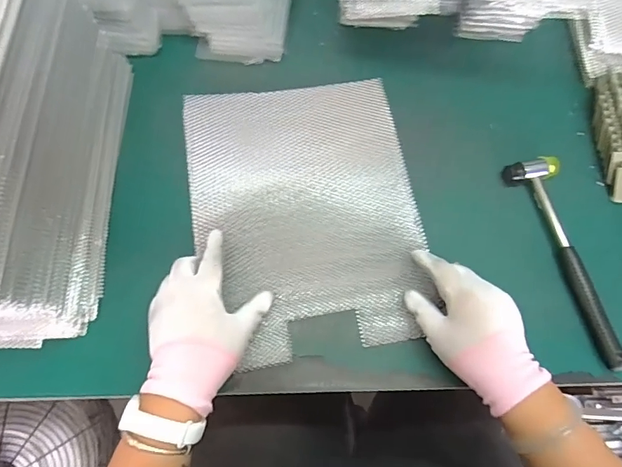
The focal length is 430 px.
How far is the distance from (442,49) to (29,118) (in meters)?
0.477

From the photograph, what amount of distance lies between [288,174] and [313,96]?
0.115 meters

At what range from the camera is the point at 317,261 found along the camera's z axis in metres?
0.477

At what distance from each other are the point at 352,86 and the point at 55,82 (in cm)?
32.7

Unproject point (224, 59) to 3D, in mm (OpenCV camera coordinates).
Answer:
(-113, -228, 570)

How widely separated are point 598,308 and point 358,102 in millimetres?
360

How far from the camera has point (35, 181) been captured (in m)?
0.388

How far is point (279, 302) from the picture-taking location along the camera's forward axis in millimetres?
458

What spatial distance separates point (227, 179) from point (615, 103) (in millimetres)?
473

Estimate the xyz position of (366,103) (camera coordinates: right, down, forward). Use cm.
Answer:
(7.1, -16.5, 54.0)

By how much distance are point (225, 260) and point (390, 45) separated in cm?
35.8

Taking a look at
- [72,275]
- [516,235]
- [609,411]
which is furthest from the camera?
[609,411]

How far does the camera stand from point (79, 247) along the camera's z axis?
0.448 meters

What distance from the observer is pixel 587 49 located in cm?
54.3

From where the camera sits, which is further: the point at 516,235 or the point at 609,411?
the point at 609,411

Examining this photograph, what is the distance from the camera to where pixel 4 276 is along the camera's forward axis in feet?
1.140

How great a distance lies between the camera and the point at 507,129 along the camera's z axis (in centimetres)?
52.1

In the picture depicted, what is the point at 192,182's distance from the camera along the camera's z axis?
0.482m

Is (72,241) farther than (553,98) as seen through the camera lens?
No

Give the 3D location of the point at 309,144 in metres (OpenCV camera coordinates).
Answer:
(-0.002, -0.107, 0.521)

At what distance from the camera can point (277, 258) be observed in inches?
18.72

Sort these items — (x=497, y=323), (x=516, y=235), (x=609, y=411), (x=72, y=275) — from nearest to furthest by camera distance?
(x=497, y=323) < (x=72, y=275) < (x=516, y=235) < (x=609, y=411)
